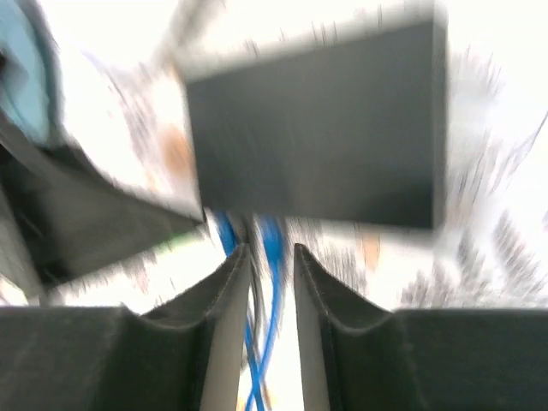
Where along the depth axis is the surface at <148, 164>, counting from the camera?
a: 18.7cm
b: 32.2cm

b: 32.2cm

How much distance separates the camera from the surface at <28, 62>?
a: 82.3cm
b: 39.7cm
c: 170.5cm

b: 39.7cm

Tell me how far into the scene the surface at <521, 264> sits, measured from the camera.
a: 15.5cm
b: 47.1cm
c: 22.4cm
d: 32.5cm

a: 15.5cm

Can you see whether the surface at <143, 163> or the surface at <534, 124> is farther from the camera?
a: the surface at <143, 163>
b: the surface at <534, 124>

a: the surface at <143, 163>

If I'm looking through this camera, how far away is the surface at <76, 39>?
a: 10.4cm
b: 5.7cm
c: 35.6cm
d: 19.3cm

c: 35.6cm

